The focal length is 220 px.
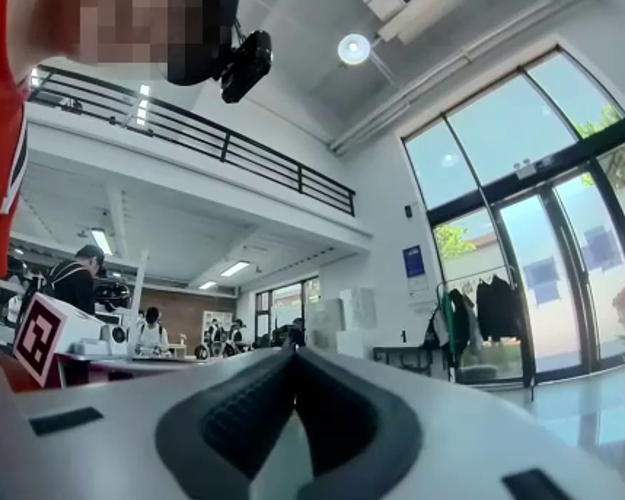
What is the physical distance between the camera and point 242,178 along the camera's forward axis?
246.9 cm

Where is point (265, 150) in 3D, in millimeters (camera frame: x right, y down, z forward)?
(-703, -1517, 3121)

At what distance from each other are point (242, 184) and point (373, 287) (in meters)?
2.626

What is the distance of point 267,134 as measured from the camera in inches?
138.48

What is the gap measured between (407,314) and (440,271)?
790 mm

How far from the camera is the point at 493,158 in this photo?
2691 mm

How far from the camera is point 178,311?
5.816m

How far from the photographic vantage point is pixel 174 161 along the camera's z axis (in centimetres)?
195.4

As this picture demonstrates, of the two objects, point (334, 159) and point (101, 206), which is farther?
point (334, 159)

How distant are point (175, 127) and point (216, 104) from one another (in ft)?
3.136

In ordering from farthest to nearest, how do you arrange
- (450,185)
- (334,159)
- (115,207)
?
(334,159) → (450,185) → (115,207)

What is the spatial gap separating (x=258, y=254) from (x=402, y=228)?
9.329 feet

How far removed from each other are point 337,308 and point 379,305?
70.8 cm

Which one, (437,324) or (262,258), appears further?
(262,258)

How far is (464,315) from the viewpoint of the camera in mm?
2328

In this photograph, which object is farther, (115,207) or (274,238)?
(274,238)

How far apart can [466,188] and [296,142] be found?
3098mm

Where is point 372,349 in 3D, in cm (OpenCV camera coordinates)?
(92.1, 151.5, 318.5)

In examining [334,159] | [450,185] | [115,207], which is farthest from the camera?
[334,159]

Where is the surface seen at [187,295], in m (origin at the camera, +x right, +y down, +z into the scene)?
(-3.761, 1.398, 5.995)

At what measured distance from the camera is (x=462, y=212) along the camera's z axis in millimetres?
2950

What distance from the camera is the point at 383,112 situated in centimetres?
369.9

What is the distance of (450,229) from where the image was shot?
3099 millimetres
